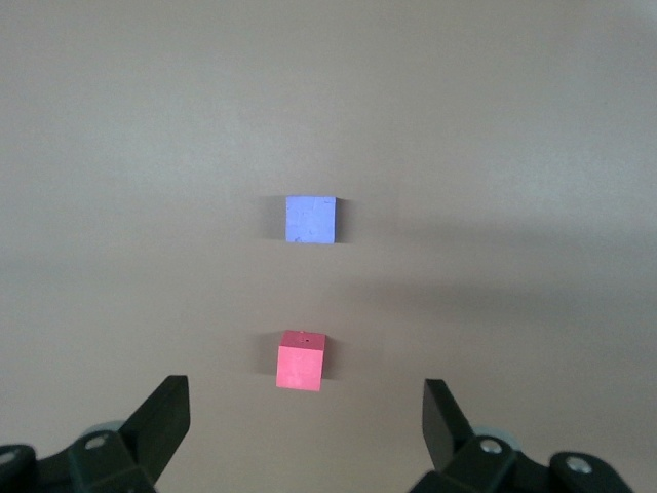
breadth of the purple-blue cube at pixel (x=311, y=219) (mm): 65
depth to the pinkish-red cube at pixel (x=303, y=361) (mm): 532
the purple-blue cube at pixel (x=311, y=219) depth (mm): 503
required jaw opening for the pinkish-red cube at pixel (x=303, y=361) (mm): 63
